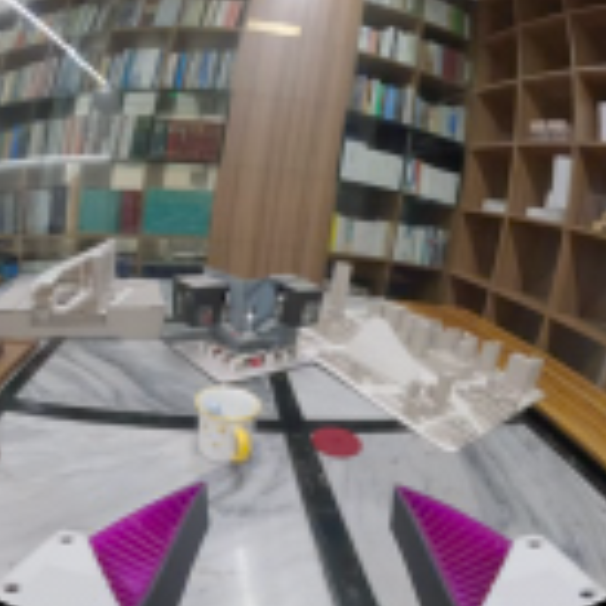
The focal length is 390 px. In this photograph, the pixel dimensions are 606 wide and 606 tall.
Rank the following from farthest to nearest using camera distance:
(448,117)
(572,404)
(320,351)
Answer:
(448,117)
(572,404)
(320,351)

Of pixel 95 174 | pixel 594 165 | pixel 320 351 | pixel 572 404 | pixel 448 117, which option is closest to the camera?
pixel 320 351

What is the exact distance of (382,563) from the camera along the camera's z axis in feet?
1.282

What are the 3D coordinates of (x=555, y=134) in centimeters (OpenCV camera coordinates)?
(144.8, -102.4, 172.1)

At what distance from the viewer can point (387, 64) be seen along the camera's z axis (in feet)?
7.609

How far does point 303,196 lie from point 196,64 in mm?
1151

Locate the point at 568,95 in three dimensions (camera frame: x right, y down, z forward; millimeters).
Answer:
(1671, -1392, 1721)

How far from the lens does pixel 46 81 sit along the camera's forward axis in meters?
1.817

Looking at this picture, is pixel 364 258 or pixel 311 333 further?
pixel 364 258

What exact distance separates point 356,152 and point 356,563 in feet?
8.040

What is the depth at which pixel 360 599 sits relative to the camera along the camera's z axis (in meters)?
0.335

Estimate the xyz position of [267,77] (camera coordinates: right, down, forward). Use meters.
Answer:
(-0.221, -1.459, 2.169)

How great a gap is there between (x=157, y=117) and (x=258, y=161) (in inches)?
28.50

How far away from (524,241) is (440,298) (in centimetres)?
85.9

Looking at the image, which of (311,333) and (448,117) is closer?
(311,333)

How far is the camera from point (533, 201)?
213.8cm

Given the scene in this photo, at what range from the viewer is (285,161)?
2.351 m

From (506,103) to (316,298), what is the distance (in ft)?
8.508

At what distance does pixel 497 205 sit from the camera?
90.69 inches

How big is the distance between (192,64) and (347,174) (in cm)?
127.0

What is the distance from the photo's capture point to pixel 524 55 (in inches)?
71.39

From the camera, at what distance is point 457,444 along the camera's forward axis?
681 millimetres

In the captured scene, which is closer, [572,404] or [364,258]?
[572,404]
